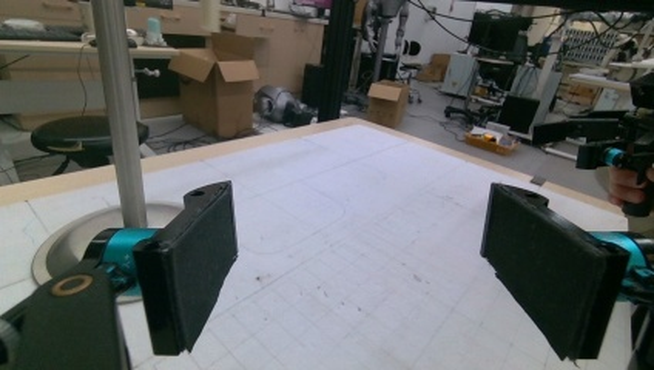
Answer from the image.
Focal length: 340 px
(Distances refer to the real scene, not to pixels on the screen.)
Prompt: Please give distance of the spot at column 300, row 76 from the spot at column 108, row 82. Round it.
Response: Roughly 11 feet.

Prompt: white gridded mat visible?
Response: Yes.

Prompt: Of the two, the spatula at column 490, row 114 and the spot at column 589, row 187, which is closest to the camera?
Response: I don't see any spatula in this image.

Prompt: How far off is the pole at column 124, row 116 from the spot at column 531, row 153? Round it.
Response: Roughly 11 feet.

